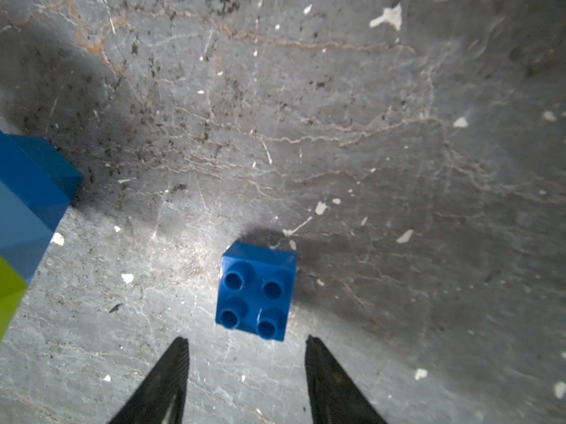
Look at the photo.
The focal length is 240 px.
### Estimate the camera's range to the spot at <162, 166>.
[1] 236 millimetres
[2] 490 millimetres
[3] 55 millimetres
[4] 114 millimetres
4

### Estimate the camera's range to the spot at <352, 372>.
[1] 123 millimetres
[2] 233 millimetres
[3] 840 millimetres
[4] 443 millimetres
1

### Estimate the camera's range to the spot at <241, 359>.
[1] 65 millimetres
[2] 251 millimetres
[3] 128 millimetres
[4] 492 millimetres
3

